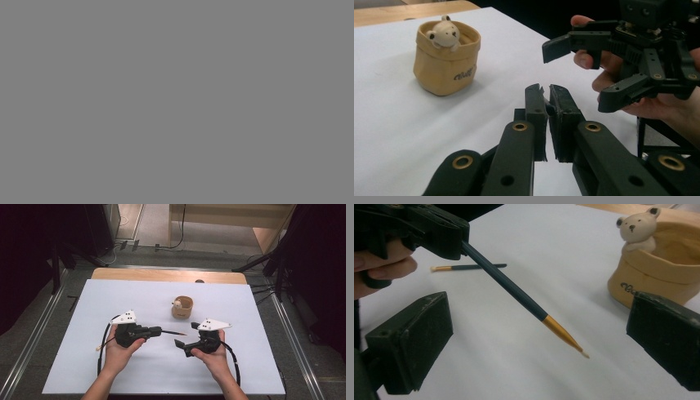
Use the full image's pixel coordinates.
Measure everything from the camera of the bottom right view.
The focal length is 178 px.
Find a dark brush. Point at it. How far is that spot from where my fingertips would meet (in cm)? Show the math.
Where the fingertips would meet: pixel (540, 312), depth: about 11.2 cm
Dark brush: pixel (517, 293), depth: about 12.2 cm
Ahead = object depth - fingertip depth = 12.2 - 11.2 = 1.0 cm
Right of the fingertips: about -1.5 cm
Down from the fingertips: about -1.2 cm
Distance = sqrt(ahead^2 + right^2 + down^2) = sqrt(1.0^2 + (-1.5)^2 + (-1.2)^2) = 2.2 cm
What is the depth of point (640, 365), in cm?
16.9
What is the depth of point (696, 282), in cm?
14.8
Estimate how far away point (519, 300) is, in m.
0.124
